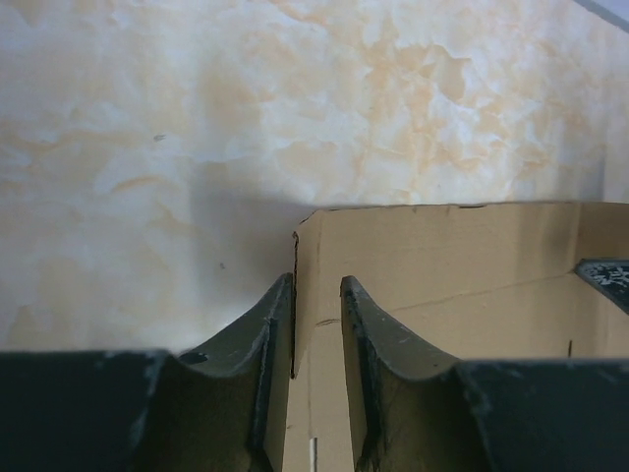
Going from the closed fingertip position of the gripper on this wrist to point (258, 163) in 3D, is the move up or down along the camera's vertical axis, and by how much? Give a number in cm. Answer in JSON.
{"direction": "up", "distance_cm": 5.2}

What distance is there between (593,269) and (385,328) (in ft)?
0.75

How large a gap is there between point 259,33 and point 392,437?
6.48 inches

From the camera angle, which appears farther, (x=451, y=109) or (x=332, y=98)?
(x=451, y=109)

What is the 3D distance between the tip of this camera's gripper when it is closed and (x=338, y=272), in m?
0.05

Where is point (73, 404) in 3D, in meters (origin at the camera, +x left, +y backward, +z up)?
(0.020, -0.031, -0.014)

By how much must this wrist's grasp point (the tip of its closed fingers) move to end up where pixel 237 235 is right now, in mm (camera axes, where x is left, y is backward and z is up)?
(37, -21, 20)

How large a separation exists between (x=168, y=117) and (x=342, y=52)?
0.299 feet

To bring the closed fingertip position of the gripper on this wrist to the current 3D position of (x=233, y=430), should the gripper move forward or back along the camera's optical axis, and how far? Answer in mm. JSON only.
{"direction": "back", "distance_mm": 94}

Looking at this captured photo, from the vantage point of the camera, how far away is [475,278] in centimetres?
25.5

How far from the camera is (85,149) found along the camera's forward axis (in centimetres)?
13.8

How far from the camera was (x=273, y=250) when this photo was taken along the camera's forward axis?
0.18 meters

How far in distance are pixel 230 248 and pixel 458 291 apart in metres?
0.15

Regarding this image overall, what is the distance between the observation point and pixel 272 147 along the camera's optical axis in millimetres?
174

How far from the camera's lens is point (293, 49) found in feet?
0.57

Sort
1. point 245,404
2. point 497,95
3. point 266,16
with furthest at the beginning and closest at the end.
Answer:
1. point 497,95
2. point 266,16
3. point 245,404

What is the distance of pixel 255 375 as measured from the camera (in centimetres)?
5.7

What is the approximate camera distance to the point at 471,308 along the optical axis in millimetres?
256

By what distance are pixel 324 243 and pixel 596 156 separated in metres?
0.27

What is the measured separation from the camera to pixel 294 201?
18.3 centimetres

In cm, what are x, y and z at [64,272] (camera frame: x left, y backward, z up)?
(9.3, -13.8, -1.3)

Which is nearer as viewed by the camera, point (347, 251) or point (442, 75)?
point (347, 251)

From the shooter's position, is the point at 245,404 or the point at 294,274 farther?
the point at 294,274

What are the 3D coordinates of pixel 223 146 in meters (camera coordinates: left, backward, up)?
(0.041, -0.163, 0.038)

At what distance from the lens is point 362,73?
0.639 ft

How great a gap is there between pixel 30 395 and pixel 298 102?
0.17 m

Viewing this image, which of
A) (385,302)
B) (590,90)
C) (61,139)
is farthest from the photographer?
(590,90)
